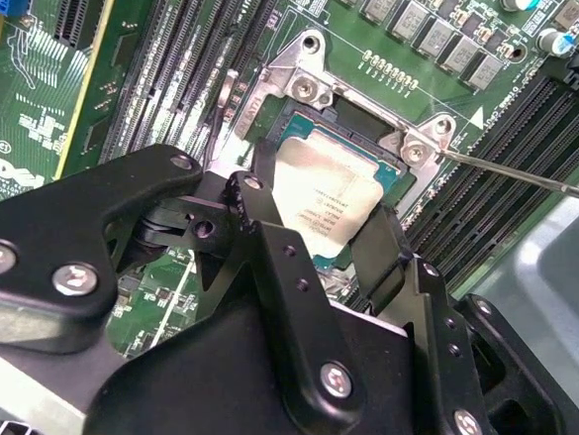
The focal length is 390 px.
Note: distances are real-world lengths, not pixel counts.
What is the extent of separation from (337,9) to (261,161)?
5.5 cm

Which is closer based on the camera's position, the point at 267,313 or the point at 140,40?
the point at 267,313

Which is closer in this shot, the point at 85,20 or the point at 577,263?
the point at 85,20

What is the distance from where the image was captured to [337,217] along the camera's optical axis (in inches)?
5.94

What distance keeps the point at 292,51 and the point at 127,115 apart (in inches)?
2.48

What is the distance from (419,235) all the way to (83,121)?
0.132 meters

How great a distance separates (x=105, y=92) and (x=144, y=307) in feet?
0.359

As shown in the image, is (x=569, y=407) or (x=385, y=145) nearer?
(x=569, y=407)

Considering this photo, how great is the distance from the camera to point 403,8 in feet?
0.388

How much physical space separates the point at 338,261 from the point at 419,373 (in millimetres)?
94

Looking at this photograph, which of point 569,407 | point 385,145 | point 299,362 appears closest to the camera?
point 299,362

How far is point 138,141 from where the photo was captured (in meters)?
0.145

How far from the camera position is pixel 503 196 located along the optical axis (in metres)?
0.155

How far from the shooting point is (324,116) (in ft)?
0.458

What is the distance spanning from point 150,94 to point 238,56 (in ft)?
0.110

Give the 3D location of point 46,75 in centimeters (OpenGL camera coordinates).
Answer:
(-8.5, 4.9, -13.6)

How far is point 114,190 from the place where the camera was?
0.274ft

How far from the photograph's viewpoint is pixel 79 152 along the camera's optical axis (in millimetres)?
124

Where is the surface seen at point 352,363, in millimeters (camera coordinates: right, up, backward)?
(11, -25, -66)

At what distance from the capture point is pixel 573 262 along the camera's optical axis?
5.85 inches

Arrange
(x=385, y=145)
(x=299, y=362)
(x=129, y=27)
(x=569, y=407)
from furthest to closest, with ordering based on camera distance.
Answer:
1. (x=385, y=145)
2. (x=129, y=27)
3. (x=569, y=407)
4. (x=299, y=362)

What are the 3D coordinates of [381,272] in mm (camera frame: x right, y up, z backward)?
(30, -18, -126)

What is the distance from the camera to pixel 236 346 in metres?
0.068
